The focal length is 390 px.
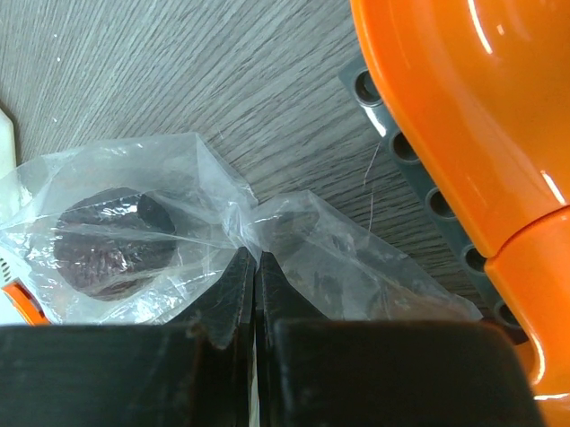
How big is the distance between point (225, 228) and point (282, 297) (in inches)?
2.51

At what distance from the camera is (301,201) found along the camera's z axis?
13.4cm

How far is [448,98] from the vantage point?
2.82 inches

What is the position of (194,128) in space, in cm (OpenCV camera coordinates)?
(-3.5, -3.3, 14.9)

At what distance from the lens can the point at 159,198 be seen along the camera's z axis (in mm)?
158

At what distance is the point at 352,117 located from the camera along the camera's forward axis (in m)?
0.109

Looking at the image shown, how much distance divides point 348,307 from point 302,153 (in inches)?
2.22

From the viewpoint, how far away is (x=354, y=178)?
11.9 cm

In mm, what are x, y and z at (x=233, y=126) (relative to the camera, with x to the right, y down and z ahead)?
(-18, -31, 136)

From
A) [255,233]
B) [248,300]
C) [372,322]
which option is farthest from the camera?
[255,233]

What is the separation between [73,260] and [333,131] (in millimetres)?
121

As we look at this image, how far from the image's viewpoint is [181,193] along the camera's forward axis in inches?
6.25

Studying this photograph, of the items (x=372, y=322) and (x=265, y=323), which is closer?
(x=372, y=322)

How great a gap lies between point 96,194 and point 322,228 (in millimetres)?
97

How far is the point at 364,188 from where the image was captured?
11.9 cm

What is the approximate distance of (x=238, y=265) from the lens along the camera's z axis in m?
0.123

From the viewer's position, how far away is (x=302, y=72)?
0.111 meters

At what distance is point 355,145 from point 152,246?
3.72 inches

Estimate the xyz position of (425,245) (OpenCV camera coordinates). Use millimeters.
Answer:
(41, 9, 116)

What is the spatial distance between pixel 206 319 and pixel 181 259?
3.26 inches

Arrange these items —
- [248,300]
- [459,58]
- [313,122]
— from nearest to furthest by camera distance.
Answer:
[459,58], [248,300], [313,122]

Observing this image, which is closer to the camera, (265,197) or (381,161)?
(381,161)
